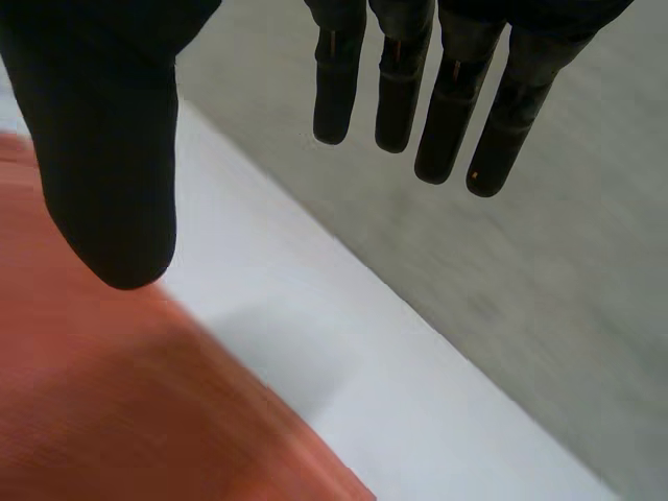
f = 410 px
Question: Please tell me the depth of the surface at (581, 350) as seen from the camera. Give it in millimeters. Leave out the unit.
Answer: 520

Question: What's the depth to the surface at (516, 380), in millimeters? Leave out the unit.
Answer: 553

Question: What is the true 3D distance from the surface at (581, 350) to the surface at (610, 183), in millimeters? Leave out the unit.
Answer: 212

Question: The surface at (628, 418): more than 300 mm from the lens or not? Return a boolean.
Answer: True

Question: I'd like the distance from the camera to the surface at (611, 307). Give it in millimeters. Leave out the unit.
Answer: 504

